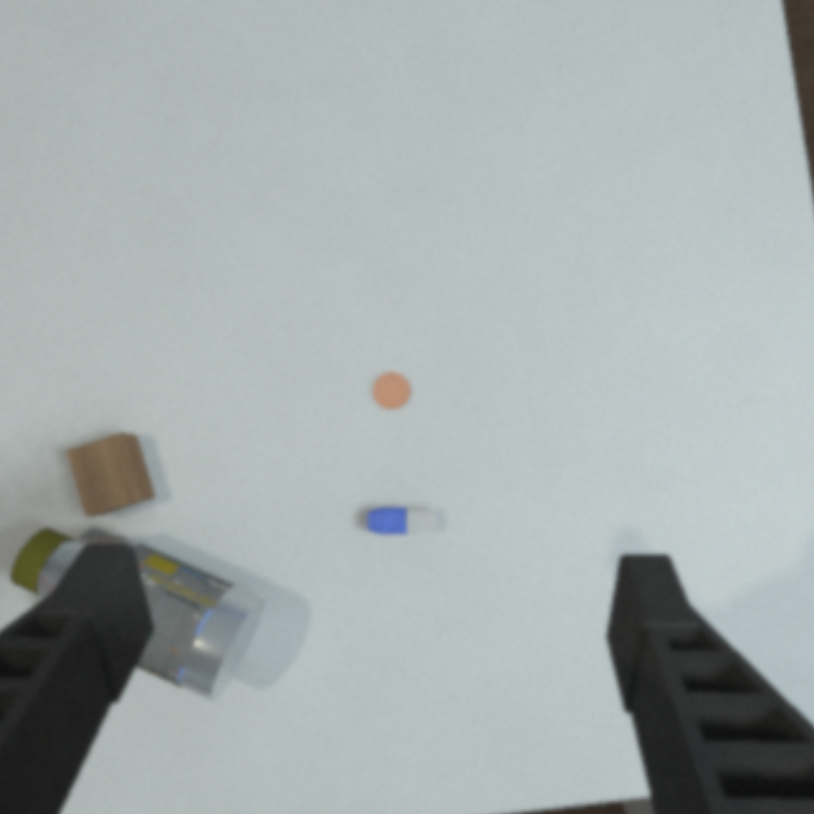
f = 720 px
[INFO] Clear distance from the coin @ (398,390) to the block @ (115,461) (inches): 5 inches
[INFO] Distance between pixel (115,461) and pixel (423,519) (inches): 6 inches
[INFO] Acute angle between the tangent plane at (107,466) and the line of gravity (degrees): 90°
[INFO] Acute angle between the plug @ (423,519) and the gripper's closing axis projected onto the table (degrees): 2°
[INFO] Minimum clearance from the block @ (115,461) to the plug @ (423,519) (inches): 4 inches
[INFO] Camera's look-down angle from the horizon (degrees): 84°
